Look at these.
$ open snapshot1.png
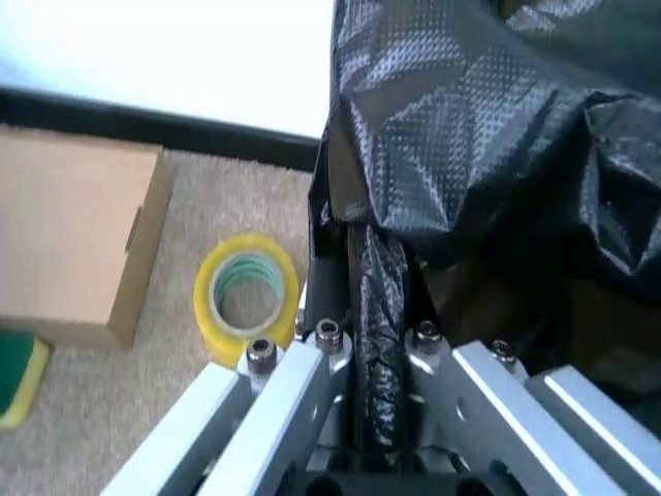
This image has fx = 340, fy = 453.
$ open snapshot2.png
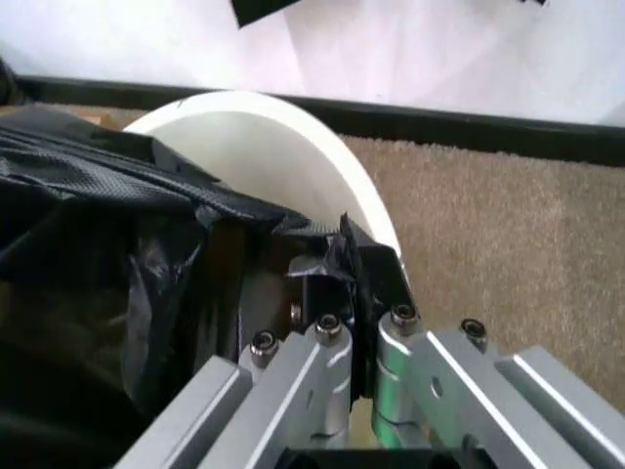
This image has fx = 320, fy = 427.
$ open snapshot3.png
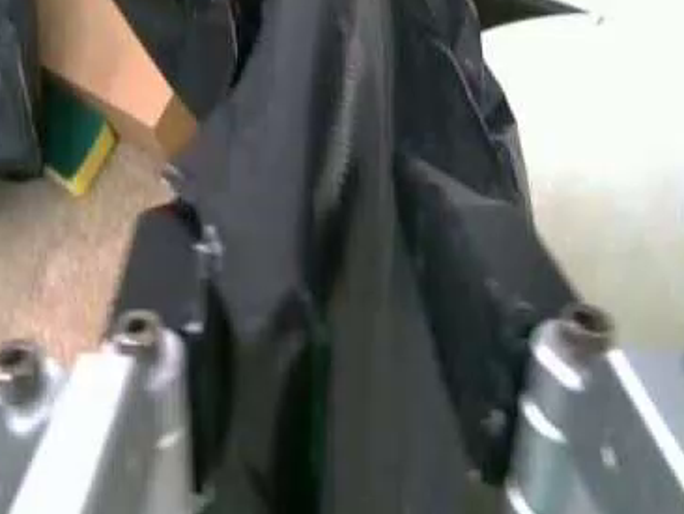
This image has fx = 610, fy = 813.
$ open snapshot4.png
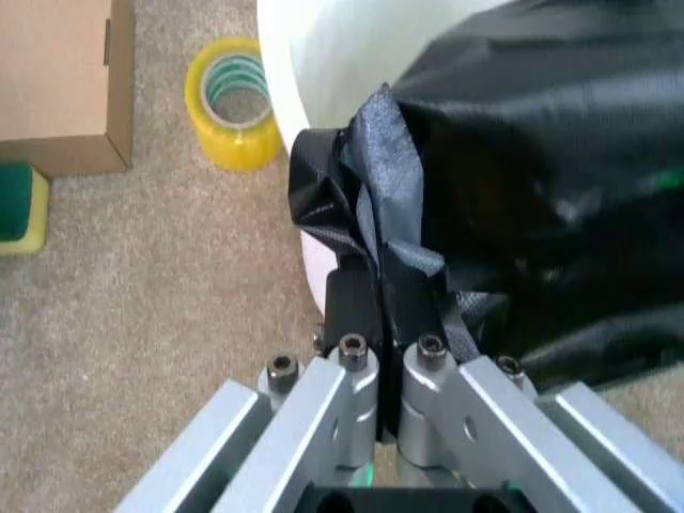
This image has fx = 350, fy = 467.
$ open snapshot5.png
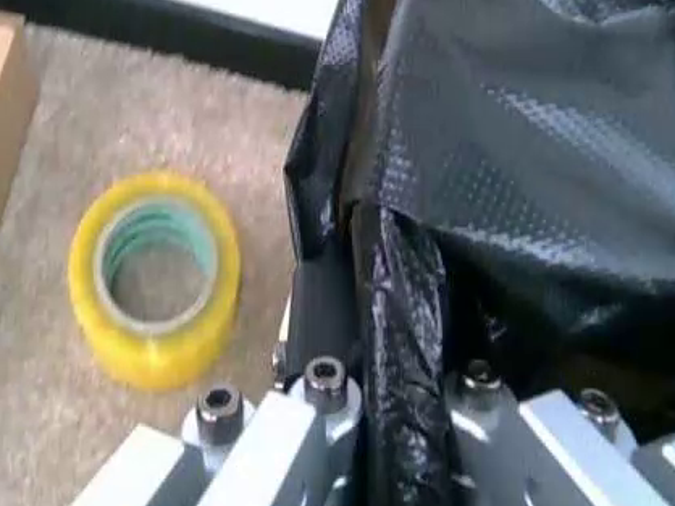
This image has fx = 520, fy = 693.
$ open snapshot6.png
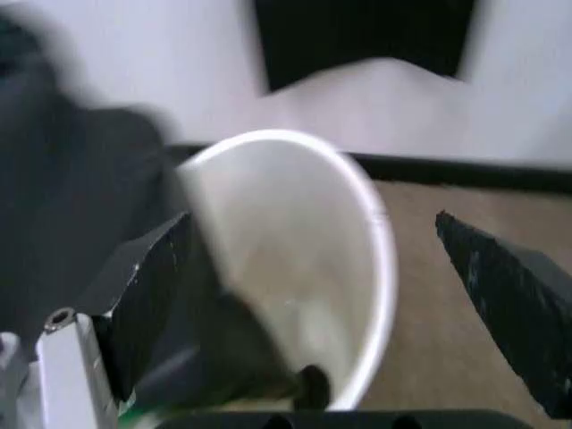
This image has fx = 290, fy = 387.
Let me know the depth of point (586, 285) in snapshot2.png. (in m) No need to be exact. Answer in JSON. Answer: {"value_m": 0.40}
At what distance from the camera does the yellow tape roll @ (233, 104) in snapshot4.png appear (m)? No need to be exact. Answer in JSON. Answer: {"value_m": 0.45}
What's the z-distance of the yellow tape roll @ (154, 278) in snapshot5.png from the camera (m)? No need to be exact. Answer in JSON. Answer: {"value_m": 0.42}
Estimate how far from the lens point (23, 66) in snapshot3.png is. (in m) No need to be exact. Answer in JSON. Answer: {"value_m": 0.56}
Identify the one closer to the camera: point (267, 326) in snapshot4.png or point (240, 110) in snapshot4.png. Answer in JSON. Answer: {"value": "point (267, 326) in snapshot4.png"}
